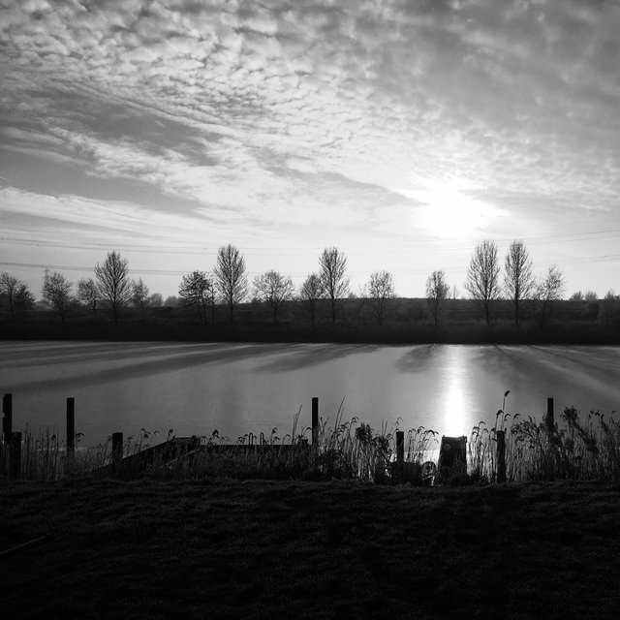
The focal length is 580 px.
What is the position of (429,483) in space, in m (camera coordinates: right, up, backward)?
(1.29, -1.87, -6.20)

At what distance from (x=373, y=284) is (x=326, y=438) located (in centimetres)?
4817

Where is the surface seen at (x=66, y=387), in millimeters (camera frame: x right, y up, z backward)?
(-6759, -2136, -15984)

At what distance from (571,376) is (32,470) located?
15.7 m

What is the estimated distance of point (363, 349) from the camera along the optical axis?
32.5m

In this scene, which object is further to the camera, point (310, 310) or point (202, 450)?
point (310, 310)

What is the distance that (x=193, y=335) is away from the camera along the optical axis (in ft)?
142

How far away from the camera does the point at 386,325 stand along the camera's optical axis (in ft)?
137

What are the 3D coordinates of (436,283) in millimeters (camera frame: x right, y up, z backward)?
(11663, 2458, -53156)

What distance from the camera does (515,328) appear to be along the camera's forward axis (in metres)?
39.1

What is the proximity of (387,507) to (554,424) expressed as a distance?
149 inches

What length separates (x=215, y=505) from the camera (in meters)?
4.86

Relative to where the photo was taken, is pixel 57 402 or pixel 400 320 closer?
pixel 57 402

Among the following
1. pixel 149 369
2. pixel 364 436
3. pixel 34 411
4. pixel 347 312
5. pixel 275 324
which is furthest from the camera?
pixel 347 312

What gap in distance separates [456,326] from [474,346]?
18.5 ft

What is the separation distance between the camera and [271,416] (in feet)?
37.6

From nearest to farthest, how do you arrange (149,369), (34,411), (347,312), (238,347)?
(34,411), (149,369), (238,347), (347,312)

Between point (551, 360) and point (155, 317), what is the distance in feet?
160

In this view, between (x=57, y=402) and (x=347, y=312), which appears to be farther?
(x=347, y=312)

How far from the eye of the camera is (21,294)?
66812 mm

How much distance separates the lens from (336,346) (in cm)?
3566

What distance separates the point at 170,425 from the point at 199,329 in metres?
34.7

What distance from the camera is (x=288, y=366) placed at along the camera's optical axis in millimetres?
21594
